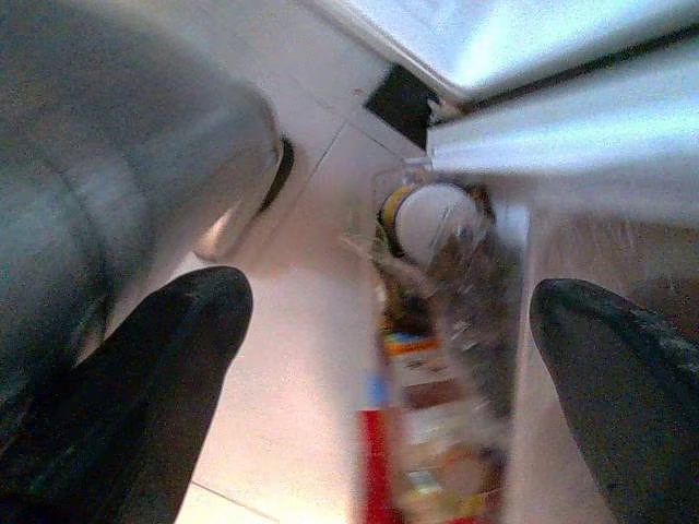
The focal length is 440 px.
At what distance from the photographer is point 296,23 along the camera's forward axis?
0.575 metres

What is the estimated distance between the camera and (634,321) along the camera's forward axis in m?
0.073

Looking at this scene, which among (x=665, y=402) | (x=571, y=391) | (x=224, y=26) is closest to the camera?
(x=665, y=402)

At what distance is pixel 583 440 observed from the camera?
8.1 centimetres

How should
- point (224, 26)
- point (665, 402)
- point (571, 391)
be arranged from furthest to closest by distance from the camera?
1. point (224, 26)
2. point (571, 391)
3. point (665, 402)

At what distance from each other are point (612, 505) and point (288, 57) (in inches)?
24.03

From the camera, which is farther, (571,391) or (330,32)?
(330,32)

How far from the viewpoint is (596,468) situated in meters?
0.077

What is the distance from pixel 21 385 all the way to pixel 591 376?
92mm

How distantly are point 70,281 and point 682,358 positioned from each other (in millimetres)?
100

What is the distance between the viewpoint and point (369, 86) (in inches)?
23.95

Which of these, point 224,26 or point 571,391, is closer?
point 571,391

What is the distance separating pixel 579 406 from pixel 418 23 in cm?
52.3

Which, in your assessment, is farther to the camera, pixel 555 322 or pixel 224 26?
pixel 224 26

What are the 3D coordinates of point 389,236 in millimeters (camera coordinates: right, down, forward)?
(46, -22, 503)

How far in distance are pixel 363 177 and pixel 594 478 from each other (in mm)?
589

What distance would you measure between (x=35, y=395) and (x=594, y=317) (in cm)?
9.0

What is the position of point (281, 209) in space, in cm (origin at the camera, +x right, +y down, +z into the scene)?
(-9.7, -6.8, 63.7)

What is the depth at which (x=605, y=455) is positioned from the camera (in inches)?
2.94

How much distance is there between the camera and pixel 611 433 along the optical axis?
0.074 m

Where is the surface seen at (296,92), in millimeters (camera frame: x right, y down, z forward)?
(-71, -223, 602)

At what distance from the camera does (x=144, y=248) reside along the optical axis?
9.7 centimetres

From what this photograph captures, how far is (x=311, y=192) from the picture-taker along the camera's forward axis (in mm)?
639
